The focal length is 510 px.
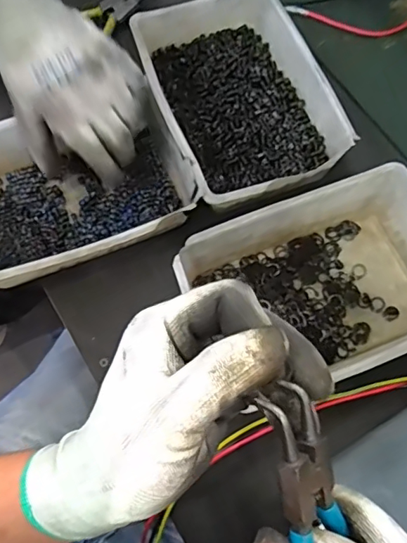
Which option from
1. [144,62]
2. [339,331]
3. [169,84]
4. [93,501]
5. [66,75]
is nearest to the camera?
[93,501]

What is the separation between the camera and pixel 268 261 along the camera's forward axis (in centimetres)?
44.9

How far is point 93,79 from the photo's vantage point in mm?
387

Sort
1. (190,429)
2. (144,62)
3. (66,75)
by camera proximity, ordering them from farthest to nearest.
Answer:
(144,62) → (66,75) → (190,429)

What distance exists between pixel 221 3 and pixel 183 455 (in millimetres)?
449

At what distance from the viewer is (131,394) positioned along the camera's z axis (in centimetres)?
22.2

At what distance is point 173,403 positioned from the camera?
20.4 centimetres

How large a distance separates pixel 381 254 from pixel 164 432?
315 millimetres

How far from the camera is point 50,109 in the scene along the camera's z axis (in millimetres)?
393

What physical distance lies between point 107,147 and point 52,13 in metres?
0.101

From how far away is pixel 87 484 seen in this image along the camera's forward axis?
22.5 centimetres

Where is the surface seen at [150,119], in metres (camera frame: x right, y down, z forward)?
(-0.052, -0.145, 0.502)

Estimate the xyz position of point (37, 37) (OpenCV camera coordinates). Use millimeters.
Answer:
(-122, -171, 382)

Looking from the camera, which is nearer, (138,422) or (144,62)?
(138,422)

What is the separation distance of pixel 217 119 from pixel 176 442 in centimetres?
36.0

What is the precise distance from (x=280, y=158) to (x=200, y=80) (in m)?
0.119

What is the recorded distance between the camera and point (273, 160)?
47.7 cm

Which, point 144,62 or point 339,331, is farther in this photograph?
point 144,62

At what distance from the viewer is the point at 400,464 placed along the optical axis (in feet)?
1.093

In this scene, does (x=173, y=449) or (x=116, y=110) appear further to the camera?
(x=116, y=110)

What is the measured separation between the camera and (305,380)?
0.208 m

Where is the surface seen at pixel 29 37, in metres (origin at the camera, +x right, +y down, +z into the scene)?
(-0.128, -0.171, 0.382)

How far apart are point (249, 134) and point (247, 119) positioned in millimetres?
17
